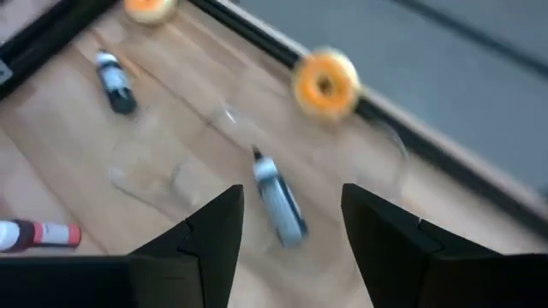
In the wrist camera view, aligning the jaws with the dark tube takes a move of 3 millimeters to the left and 112 millimeters down.
